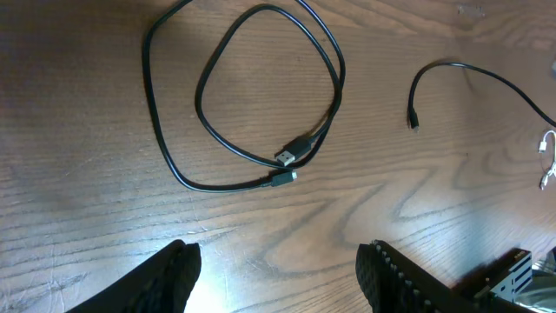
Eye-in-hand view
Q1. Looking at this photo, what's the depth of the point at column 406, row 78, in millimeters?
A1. Close to 353 mm.

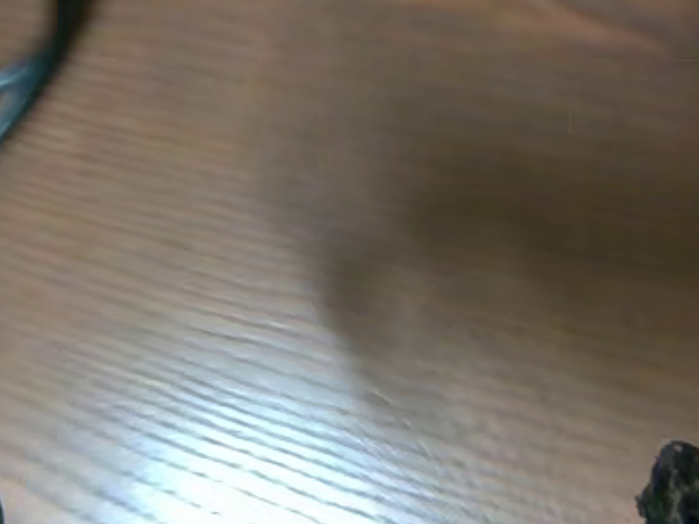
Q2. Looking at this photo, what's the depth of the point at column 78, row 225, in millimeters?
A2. Close to 190 mm.

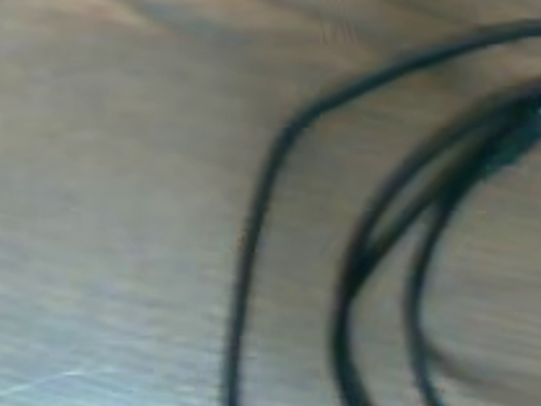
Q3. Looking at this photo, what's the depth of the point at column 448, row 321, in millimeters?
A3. Close to 252 mm.

